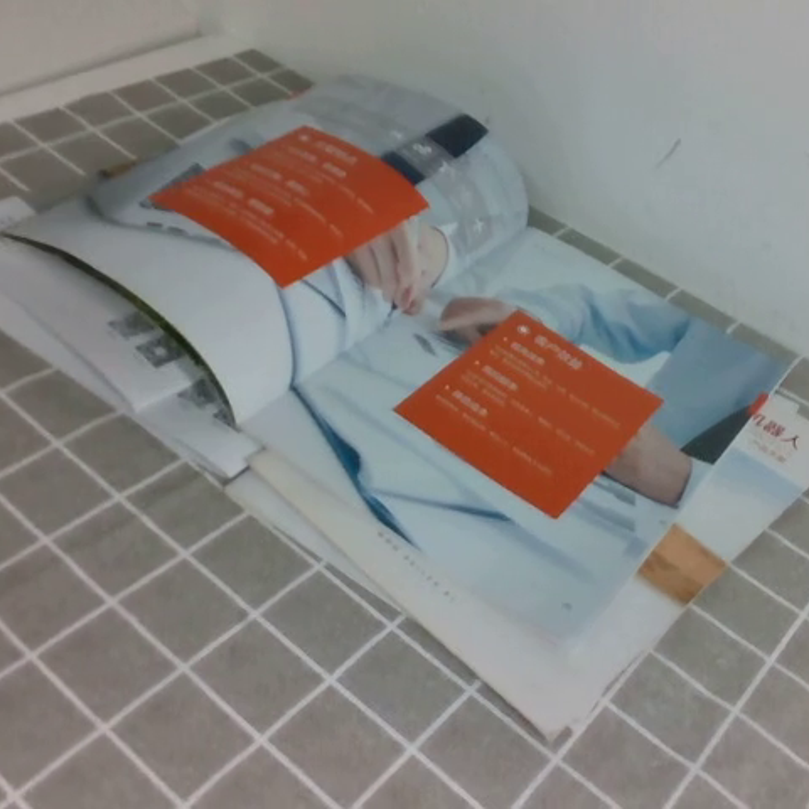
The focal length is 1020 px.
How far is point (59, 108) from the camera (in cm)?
71.8
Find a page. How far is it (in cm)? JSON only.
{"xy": [292, 203], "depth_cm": 59.0}
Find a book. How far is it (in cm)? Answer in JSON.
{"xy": [526, 407], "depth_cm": 57.2}
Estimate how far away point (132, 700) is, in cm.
40.9
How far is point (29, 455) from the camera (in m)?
0.49
